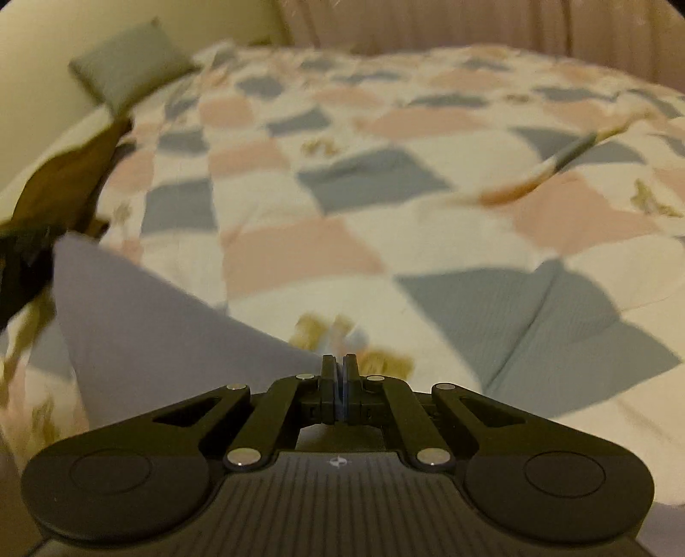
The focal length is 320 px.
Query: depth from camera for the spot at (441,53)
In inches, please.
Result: around 25.6 in
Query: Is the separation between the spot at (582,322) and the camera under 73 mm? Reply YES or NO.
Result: NO
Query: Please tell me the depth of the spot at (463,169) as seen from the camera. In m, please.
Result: around 0.285 m
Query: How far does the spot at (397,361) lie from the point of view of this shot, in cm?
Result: around 18.4 cm
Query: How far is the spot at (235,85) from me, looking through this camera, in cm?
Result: around 66.6 cm
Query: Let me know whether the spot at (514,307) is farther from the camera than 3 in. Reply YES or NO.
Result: YES
